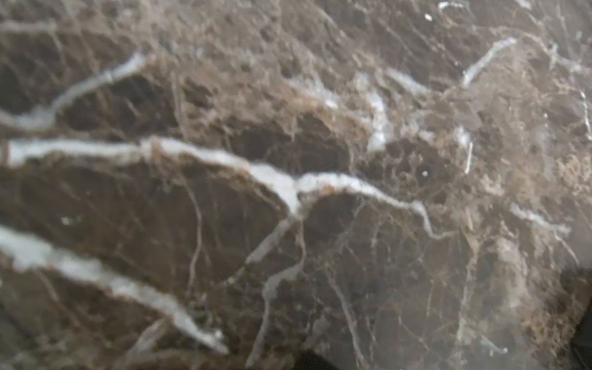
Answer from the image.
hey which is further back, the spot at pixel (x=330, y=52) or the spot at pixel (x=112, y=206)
spot at pixel (x=330, y=52)
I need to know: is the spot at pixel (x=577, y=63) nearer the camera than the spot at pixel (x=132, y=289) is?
no
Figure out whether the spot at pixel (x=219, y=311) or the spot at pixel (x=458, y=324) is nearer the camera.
spot at pixel (x=219, y=311)
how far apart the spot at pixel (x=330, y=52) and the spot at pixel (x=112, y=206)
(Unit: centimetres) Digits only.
7.9
